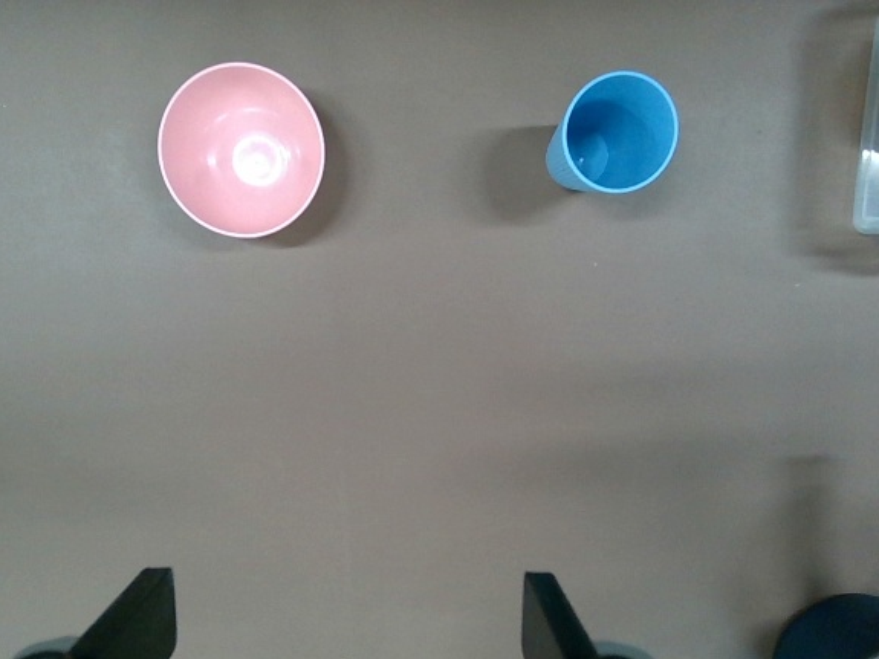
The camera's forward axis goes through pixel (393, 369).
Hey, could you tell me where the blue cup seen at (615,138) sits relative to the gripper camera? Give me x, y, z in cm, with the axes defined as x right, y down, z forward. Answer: (19.0, -19.8, 50.4)
